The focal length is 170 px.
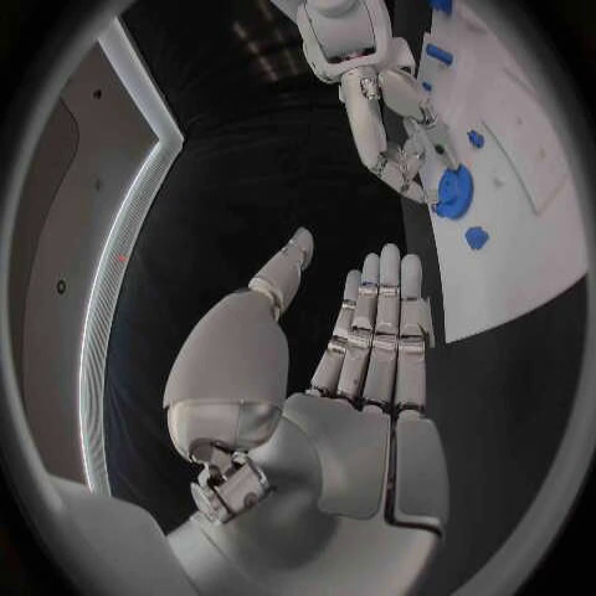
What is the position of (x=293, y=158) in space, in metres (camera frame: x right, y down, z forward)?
(-0.056, -0.708, 0.928)

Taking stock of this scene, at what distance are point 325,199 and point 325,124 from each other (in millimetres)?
663

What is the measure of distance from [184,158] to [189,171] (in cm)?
28.0

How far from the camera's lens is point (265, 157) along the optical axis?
961 millimetres

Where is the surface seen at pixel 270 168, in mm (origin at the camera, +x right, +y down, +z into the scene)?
(-202, -651, 926)

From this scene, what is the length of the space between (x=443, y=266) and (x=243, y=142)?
1413 millimetres

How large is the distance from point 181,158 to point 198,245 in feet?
3.325

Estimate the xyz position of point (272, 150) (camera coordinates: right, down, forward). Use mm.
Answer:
(-203, -803, 971)

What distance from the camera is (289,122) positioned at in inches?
41.31

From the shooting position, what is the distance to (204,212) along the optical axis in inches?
34.76

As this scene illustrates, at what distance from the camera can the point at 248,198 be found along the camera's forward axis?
2.881 feet

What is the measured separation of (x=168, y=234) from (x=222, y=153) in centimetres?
64.4

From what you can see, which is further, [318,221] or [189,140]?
[189,140]

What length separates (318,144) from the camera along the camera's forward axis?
0.944 m

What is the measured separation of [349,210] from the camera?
795 millimetres

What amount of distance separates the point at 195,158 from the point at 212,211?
0.692m

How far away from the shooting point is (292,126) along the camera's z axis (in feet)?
3.384

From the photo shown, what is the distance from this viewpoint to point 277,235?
79.7cm

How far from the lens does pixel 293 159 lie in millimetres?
924

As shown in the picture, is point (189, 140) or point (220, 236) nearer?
point (220, 236)
